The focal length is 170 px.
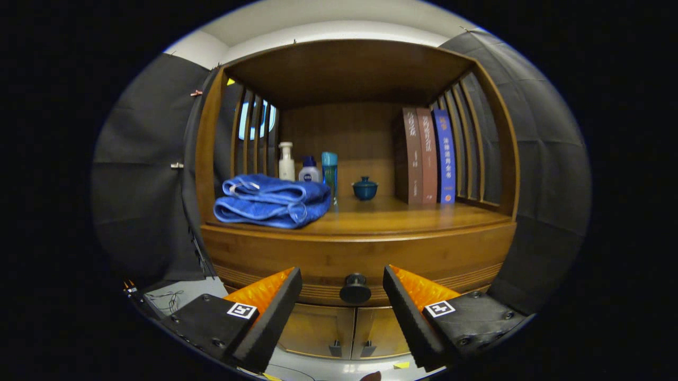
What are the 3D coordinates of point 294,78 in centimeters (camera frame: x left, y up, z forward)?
(12.2, 34.5, 32.5)

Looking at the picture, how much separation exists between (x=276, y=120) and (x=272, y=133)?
0.06m

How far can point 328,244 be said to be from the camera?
205 millimetres

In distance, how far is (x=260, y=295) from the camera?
90 millimetres

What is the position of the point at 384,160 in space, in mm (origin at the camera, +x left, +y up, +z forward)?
(-133, 136, 536)

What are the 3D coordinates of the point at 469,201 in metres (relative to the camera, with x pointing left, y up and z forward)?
(-0.295, -0.012, 0.329)

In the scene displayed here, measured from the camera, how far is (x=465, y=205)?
12.74 inches

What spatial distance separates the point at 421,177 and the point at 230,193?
40.0 centimetres

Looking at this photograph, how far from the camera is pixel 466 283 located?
7.56 inches

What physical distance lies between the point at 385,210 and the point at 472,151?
275mm

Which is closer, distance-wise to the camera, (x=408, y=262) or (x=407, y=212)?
(x=408, y=262)

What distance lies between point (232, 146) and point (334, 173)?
0.859 feet

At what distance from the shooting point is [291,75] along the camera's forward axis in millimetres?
306

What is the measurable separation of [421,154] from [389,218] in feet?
0.70

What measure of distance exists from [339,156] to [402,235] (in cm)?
40.9

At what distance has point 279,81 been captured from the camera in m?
0.33

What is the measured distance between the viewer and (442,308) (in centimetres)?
6.2

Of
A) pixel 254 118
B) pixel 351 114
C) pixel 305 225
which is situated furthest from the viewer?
pixel 351 114

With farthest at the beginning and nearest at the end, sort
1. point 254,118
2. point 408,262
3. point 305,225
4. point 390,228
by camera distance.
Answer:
point 254,118, point 305,225, point 390,228, point 408,262

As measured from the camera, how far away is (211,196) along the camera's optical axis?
0.25m

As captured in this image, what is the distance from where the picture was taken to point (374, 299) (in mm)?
212

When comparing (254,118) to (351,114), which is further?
(351,114)

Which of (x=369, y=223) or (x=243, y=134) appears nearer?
(x=369, y=223)
